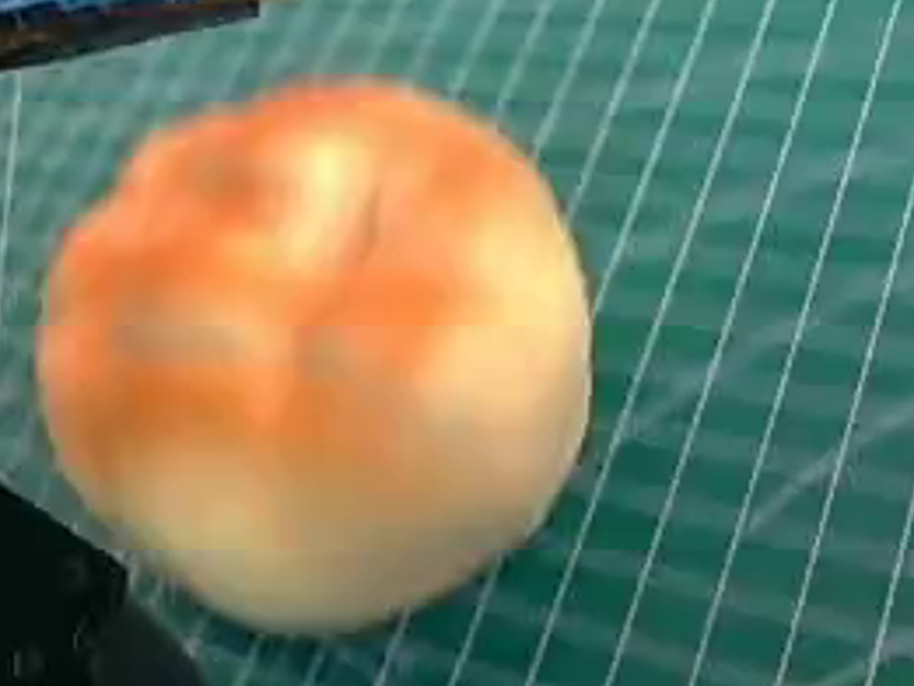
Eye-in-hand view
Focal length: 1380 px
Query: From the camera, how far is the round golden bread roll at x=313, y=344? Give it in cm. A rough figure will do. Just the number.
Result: 16
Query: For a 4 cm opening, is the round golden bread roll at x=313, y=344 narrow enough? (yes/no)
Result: No.
